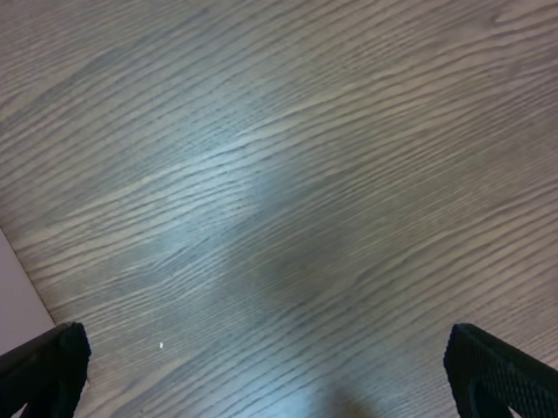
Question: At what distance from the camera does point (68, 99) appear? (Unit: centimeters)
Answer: 33.3

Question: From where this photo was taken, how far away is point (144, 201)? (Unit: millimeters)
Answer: 339

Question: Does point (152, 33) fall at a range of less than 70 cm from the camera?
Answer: yes

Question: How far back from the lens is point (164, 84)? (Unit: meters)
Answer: 0.341

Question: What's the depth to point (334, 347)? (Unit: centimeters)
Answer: 35.3

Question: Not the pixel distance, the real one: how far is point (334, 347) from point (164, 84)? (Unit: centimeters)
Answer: 29.0

